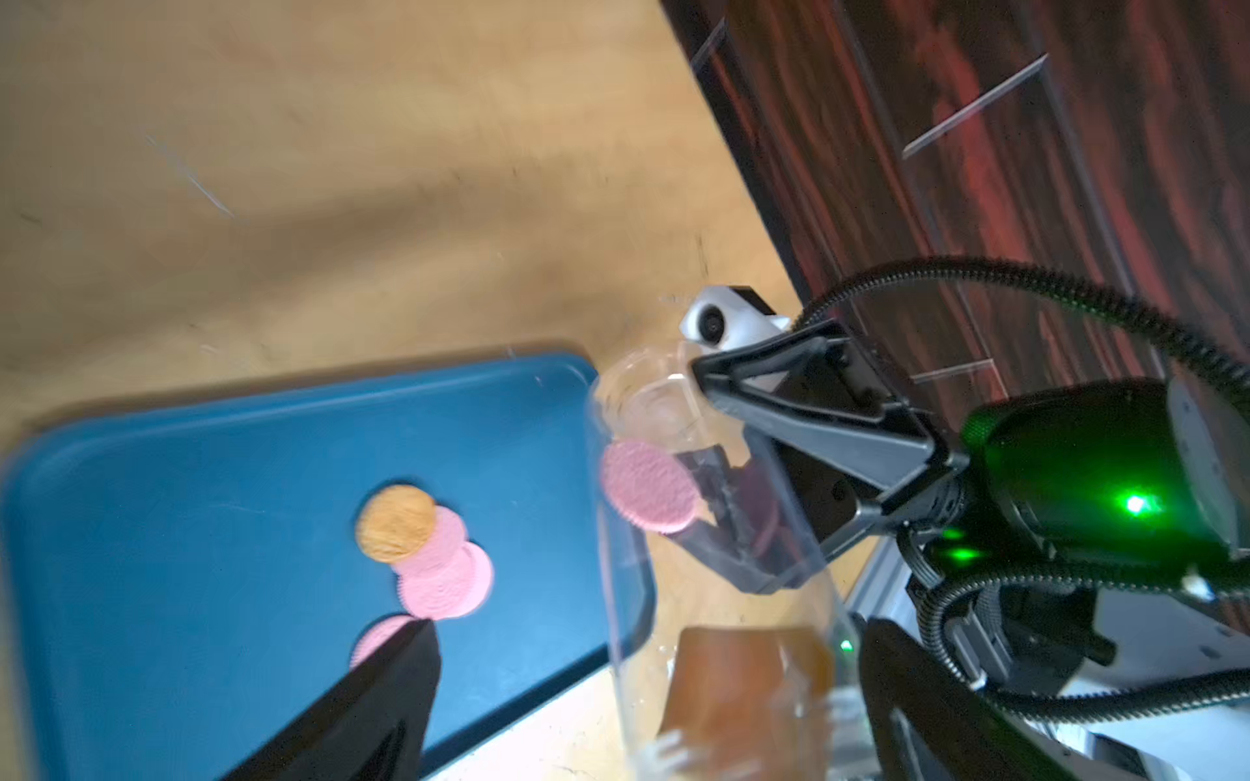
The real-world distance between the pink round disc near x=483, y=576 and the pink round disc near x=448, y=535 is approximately 35 mm.
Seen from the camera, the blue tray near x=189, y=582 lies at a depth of 220 mm.
